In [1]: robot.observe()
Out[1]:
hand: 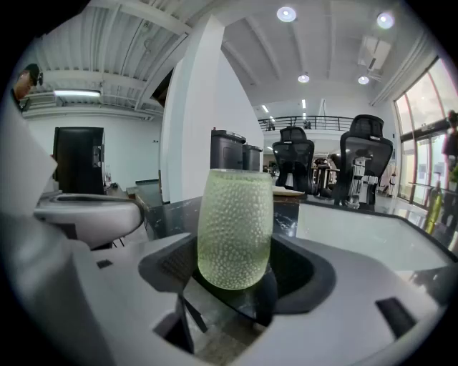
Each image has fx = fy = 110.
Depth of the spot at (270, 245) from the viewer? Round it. about 9 cm
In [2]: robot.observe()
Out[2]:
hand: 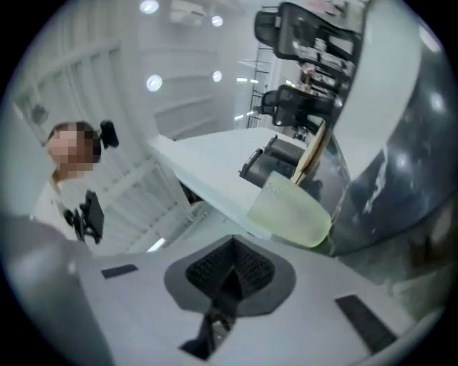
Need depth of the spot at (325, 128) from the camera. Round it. about 30 cm
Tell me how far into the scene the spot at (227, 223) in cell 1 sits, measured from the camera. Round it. about 8 cm
